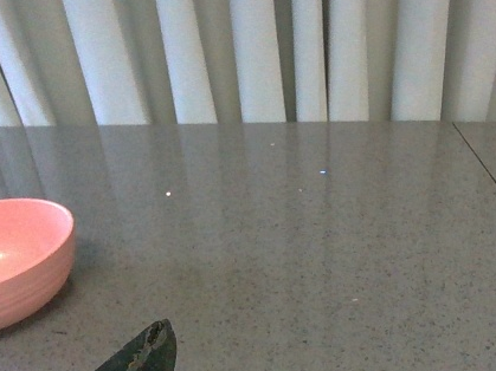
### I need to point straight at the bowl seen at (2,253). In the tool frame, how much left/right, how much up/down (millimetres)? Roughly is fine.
left: 267; down: 147

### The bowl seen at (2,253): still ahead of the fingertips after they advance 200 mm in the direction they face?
yep

